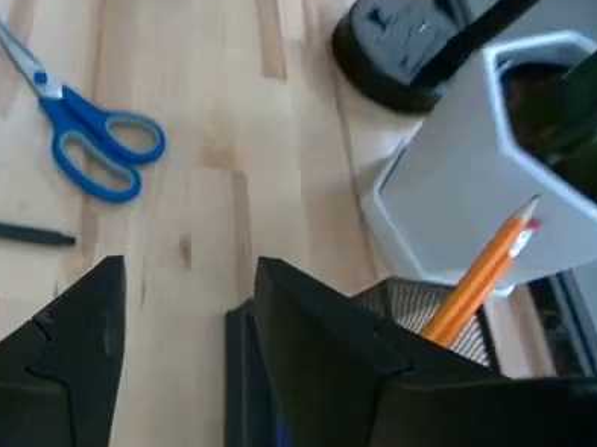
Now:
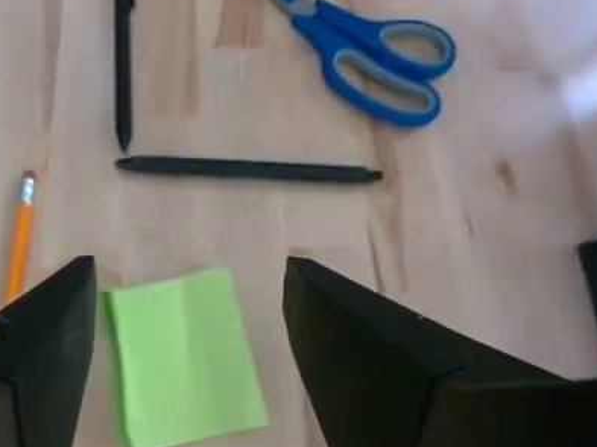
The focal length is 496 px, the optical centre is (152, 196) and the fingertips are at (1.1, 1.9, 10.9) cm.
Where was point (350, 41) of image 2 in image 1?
[81, 125]
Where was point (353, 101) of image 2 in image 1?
[70, 174]
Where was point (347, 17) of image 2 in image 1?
[84, 104]
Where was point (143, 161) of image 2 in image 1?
out of view
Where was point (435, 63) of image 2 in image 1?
[144, 152]
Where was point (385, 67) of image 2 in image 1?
[101, 150]
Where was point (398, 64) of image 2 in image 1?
[116, 149]
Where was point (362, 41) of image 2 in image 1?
[91, 126]
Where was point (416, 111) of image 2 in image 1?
[118, 190]
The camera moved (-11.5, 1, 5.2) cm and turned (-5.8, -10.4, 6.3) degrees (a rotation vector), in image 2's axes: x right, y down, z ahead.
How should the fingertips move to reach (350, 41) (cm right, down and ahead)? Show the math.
In image 1: (81, 125)
Lens distortion: small
Without the rotation = (81, 125) rotated by (5.8, 10.4, -6.3) degrees = (161, 77)
Shift in x = 161 - 350 = -189 px
Pixels from centre = 161 - 152 = 9 px
Depth = (focal length · move right - pixels from centre · move ahead) / shift = (496 · (-11.5) - 9 · 5.2) / (-189) = (-5704 - 46.8) / (-189) = -5750.8 / (-189) = 30.4 cm
Right of the camera = (x - centre x) · depth / focal length = (350 - 152) · 30.4 / 496 = 12.1 cm
Down from the camera = (y - centre y) · depth / focal length = (41 - 196) · 30.4 / 496 = -9.5 cm
Offset = (right, down, depth) - fingertips = (12.1, -9.5, 30.4) - (1.1, 1.9, 10.9) = (11.0, -11.4, 19.5) cm
Between the fingers? no
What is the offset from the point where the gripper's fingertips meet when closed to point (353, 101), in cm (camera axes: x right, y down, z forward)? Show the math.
In image 1: (70, 174)
Lens distortion: small
Without the rotation = (70, 174) rotated by (5.8, 10.4, -6.3) degrees = (156, 128)
Shift in x = 156 - 353 = -197 px
Pixels from centre = 156 - 152 = 4 px
Depth = (focal length · move right - pixels from centre · move ahead) / shift = (496 · (-11.5) - 4 · 5.2) / (-197) = (-5704 - 20.8) / (-197) = -5724.8 / (-197) = 29.1 cm
Right of the camera = (x - centre x) · depth / focal length = (353 - 152) · 29.1 / 496 = 11.8 cm
Down from the camera = (y - centre y) · depth / focal length = (101 - 196) · 29.1 / 496 = -5.6 cm
Offset = (right, down, depth) - fingertips = (11.8, -5.6, 29.1) - (1.1, 1.9, 10.9) = (10.7, -7.5, 18.2) cm
Between the fingers? no
